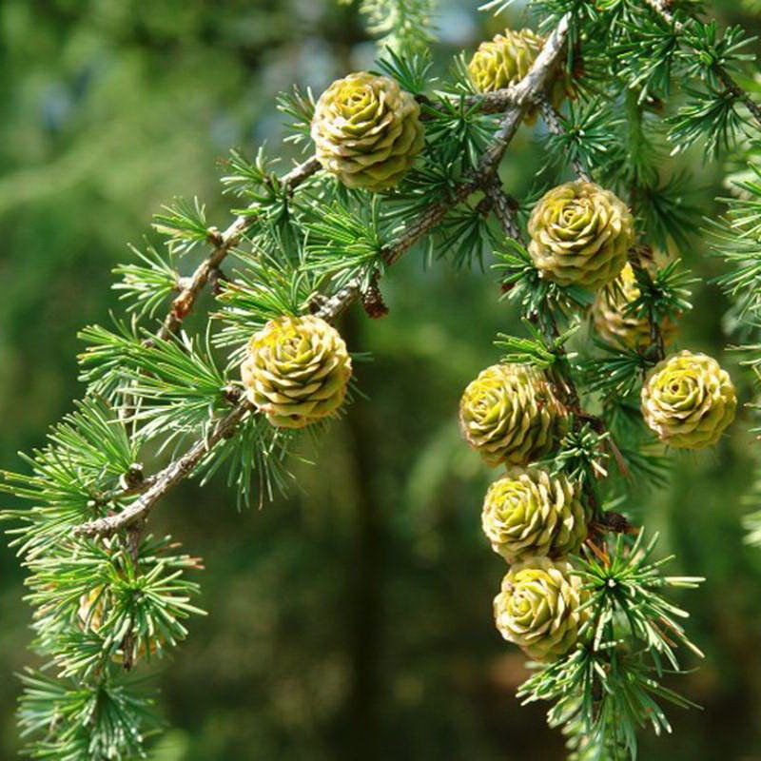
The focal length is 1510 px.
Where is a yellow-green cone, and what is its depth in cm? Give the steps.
Location: (367, 131)
Endpoints: (347, 76), (387, 187)
Span in pixels = sqrt((387 - 347)^2 + (187 - 76)^2) = 118 px
Actual span: about 2.5 cm
Depth = focal length * actual span / span in pixels = 1510 * 2.5 / 118 = 32.0 cm
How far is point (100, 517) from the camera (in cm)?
32.6
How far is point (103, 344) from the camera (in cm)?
33.9
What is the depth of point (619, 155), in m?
0.355
